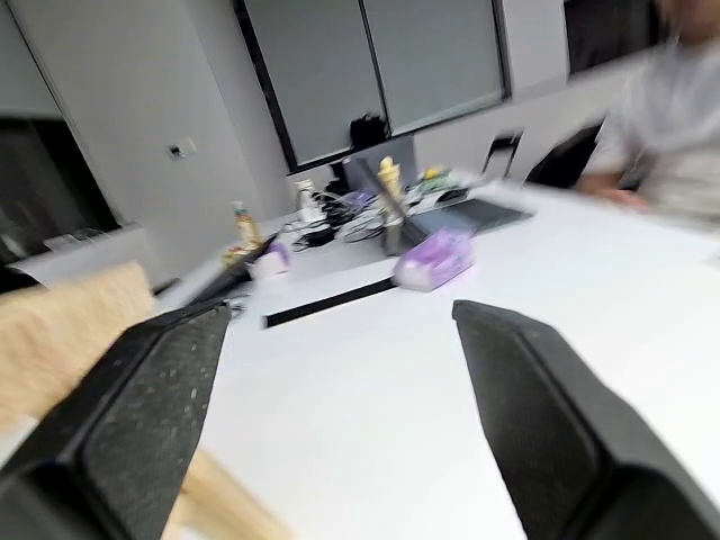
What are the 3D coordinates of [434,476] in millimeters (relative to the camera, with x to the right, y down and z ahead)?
(67, 148, 271)

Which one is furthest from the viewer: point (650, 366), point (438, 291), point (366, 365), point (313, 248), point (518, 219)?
point (313, 248)

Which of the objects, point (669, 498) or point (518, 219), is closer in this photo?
point (669, 498)

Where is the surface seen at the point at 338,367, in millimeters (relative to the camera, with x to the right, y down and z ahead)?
(-17, 100, 444)

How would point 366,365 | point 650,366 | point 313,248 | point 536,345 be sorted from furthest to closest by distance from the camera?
point 313,248, point 366,365, point 650,366, point 536,345

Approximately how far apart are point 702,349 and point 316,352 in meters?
0.418

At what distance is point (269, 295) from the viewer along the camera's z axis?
787mm

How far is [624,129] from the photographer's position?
91.4 cm

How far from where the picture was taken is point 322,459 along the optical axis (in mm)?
315

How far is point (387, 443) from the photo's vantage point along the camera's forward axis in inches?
12.30

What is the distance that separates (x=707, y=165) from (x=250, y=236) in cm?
129.5

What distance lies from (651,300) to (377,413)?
0.343m

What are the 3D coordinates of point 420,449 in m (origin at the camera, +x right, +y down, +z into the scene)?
(0.061, 0.139, 0.298)

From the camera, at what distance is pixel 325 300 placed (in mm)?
662

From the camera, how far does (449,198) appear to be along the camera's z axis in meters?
1.131

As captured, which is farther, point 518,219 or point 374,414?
point 518,219

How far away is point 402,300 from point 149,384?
1.714 feet

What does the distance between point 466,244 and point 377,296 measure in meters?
0.181

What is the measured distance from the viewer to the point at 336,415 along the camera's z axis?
364 millimetres

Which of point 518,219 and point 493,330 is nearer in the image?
point 493,330

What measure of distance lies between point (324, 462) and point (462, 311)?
27.0 centimetres

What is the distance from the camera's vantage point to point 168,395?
6.9 centimetres

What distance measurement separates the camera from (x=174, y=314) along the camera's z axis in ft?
0.256
